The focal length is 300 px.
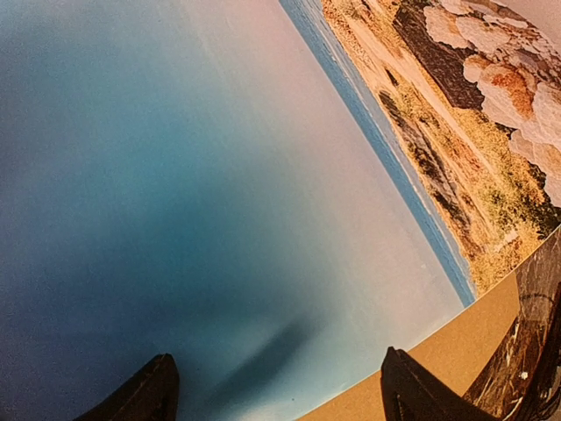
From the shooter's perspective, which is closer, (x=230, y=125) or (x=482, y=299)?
(x=230, y=125)

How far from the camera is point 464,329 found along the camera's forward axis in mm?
167

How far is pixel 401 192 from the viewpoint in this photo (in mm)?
156

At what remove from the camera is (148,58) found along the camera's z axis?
0.360 ft

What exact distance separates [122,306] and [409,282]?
13.9 centimetres

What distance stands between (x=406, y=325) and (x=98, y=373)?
5.80 inches

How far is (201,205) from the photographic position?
111 millimetres

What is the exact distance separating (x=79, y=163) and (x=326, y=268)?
0.109m

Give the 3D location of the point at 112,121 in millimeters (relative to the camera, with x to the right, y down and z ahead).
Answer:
(-61, -34, 101)

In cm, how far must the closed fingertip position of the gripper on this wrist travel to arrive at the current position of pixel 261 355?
2.0

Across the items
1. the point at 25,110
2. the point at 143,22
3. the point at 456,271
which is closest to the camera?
the point at 25,110

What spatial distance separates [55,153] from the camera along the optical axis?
9.0cm

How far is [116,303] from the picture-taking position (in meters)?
0.093

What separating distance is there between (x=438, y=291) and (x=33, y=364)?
0.205m

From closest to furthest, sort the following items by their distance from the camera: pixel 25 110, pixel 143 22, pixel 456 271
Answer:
pixel 25 110 < pixel 143 22 < pixel 456 271

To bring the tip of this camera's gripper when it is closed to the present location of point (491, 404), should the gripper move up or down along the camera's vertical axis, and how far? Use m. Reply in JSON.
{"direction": "down", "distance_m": 0.119}

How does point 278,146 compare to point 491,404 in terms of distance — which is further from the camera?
point 491,404

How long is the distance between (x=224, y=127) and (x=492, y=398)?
0.301 m

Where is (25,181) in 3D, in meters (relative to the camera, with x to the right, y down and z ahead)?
(-0.091, -0.011, 0.084)

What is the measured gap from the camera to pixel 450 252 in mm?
163

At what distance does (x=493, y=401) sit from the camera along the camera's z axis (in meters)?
0.183

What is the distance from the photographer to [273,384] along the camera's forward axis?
110 millimetres

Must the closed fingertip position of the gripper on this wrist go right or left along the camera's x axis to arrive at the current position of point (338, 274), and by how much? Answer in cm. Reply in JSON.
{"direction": "right", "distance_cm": 2.7}

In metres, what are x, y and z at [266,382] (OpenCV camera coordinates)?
(-0.003, 0.070, 0.109)

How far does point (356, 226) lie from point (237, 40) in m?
0.106

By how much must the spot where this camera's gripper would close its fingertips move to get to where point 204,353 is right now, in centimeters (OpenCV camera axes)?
(-2.8, -0.1, 1.0)

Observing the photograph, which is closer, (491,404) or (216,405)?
(216,405)
